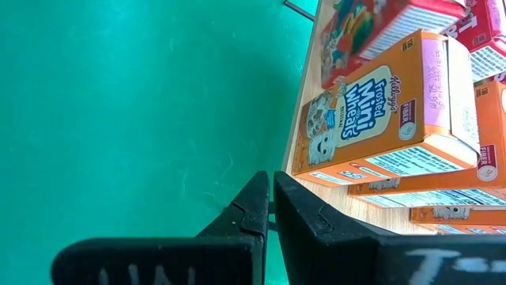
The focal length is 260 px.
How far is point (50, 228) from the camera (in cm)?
26.7
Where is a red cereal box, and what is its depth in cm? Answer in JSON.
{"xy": [478, 31], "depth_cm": 19.0}
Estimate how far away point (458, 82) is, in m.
0.136
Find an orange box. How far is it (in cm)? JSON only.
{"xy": [390, 122], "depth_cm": 14.3}
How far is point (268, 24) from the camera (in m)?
0.458
